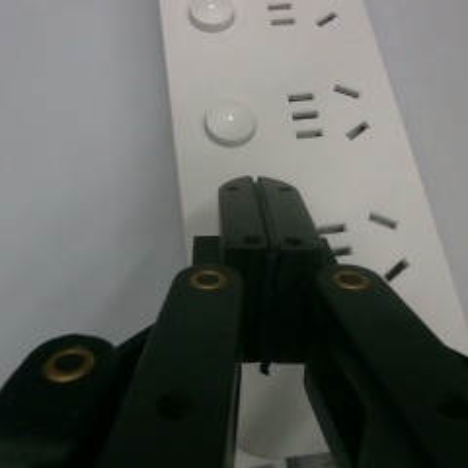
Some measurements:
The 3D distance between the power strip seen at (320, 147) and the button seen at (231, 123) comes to 0.03 metres.
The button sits 0.12 metres from the camera.
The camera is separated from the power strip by 0.12 metres.
